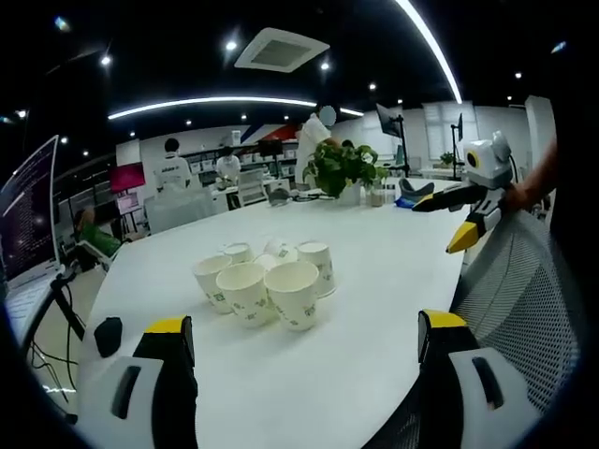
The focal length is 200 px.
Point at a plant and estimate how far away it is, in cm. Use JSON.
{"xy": [335, 167], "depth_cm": 81.5}
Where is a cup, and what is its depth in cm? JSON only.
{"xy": [290, 282], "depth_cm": 28.3}
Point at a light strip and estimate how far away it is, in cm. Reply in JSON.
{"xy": [211, 98], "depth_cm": 299.4}
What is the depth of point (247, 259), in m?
0.348
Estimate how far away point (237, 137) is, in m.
4.887
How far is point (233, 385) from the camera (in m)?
0.166
